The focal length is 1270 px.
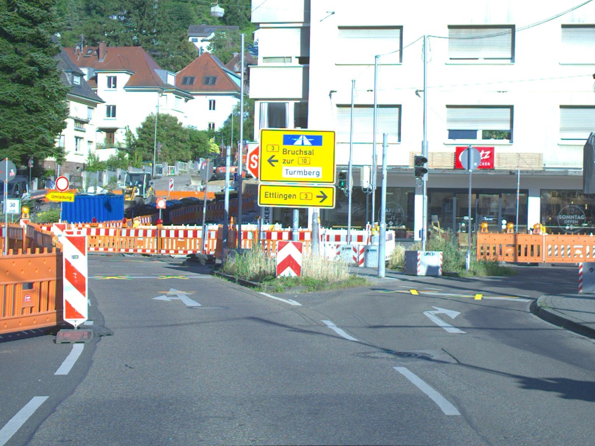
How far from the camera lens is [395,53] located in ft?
159

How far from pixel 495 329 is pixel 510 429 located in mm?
8836

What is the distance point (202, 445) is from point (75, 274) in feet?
24.1

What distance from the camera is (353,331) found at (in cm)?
1743

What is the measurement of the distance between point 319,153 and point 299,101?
21945 millimetres

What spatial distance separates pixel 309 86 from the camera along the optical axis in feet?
163

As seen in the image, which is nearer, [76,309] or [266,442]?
[266,442]

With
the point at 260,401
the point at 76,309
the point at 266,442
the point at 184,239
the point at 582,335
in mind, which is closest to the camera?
the point at 266,442

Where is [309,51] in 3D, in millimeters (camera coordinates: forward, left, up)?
(49984, -496, 6707)

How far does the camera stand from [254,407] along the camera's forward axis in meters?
10.1

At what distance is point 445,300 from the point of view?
23445 mm

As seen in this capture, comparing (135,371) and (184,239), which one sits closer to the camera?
(135,371)

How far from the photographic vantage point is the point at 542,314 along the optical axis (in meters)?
20.8

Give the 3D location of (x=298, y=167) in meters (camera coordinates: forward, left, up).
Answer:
(28.25, -0.01, 1.22)

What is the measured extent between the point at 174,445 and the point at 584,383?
16.2ft

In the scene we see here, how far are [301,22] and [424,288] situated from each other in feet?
81.4

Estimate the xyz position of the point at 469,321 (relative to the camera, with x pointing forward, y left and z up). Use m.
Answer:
(19.26, -2.60, -1.48)

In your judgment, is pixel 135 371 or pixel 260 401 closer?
pixel 260 401

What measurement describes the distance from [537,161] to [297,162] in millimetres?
19603

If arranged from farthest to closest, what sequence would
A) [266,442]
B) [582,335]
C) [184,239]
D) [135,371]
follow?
[184,239] > [582,335] > [135,371] > [266,442]

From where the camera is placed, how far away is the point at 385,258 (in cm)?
3632

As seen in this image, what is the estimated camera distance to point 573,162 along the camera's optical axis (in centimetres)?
4681

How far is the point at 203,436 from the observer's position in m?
8.86
